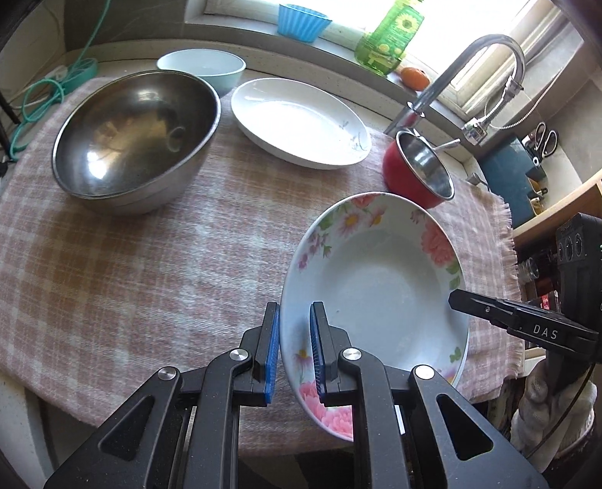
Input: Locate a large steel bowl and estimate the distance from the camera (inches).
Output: <134, 143>, 6.1in
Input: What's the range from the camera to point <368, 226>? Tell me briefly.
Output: The distance between the lens and point <368, 226> is 6.5in.
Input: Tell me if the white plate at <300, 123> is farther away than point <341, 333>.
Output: yes
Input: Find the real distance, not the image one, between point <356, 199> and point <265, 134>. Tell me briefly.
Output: The direct distance between point <356, 199> and point <265, 134> works out to 6.5in.
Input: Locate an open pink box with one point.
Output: I don't see the open pink box anywhere in the frame.
